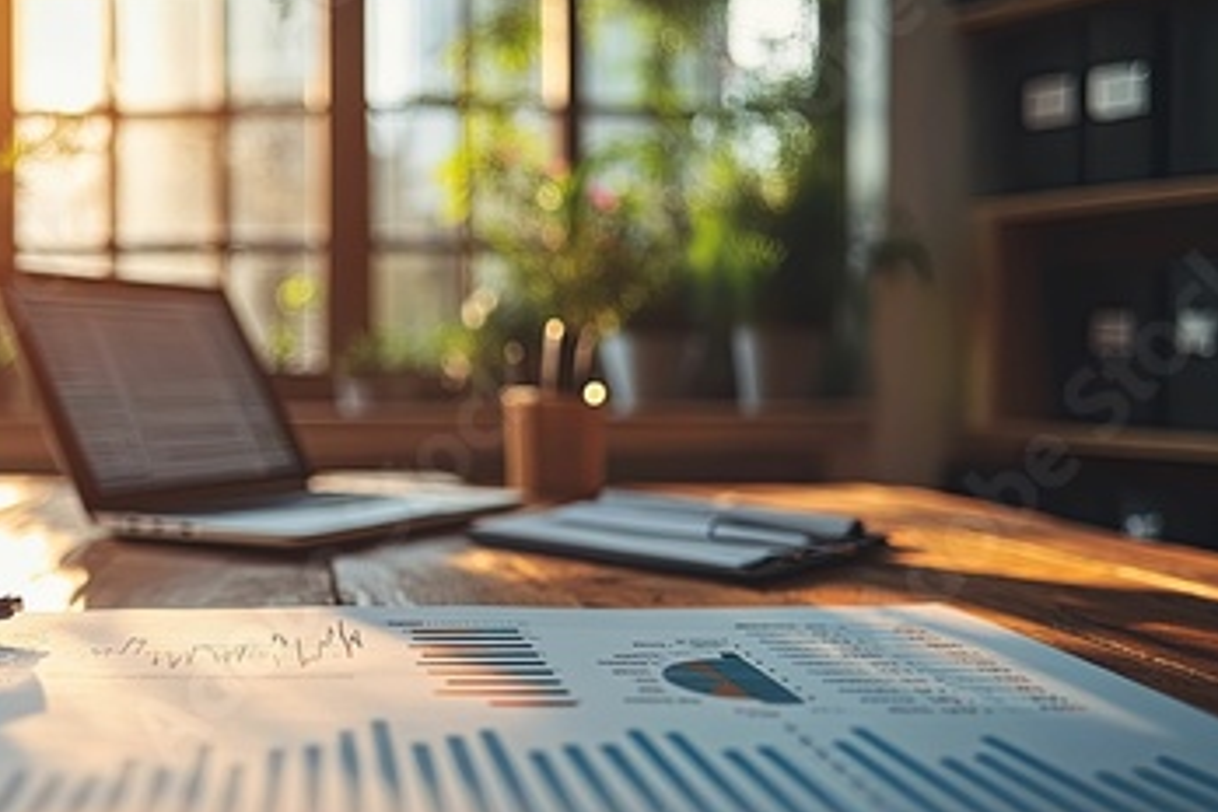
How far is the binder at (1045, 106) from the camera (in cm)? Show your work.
Endpoints: (1037, 24), (1040, 188)
Real size: about 26.2 cm
Size in pixels = sqrt((1040 - 1037)^2 + (188 - 24)^2) = 164 px
Focal length: about 1720 px
Depth = focal length * real size / size in pixels = 1720 * 26.2 / 164 = 274.8 cm
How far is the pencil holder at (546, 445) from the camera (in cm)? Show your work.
Endpoints: (534, 386), (534, 504)
Real size: about 10.4 cm
Size in pixels = 504 - 386 = 118 px
Depth = focal length * real size / size in pixels = 1720 * 10.4 / 118 = 151.6 cm
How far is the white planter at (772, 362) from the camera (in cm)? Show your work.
Endpoints: (733, 365), (823, 365)
Real size: about 15.7 cm
Size in pixels = 823 - 733 = 90 px
Depth = focal length * real size / size in pixels = 1720 * 15.7 / 90 = 300.0 cm
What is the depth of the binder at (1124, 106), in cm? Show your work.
Endpoints: (1118, 7), (1118, 181)
Real size: about 25.9 cm
Size in pixels = 181 - 7 = 174 px
Depth = focal length * real size / size in pixels = 1720 * 25.9 / 174 = 256.0 cm
